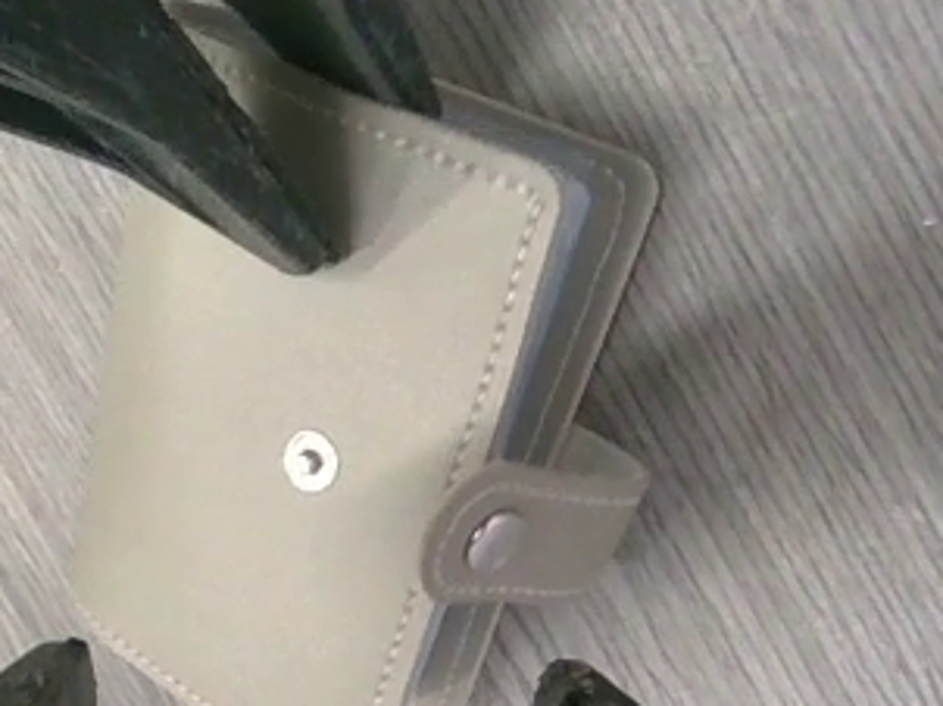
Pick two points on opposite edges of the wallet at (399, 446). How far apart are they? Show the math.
True span ≈ 8.6 cm
Edges: (103, 364), (633, 512)
Apparent span = √((633 − 103)² + (512 − 364)²) = 550 px
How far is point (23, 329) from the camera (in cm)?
25.1
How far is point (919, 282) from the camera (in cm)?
17.6
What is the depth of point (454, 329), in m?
0.175
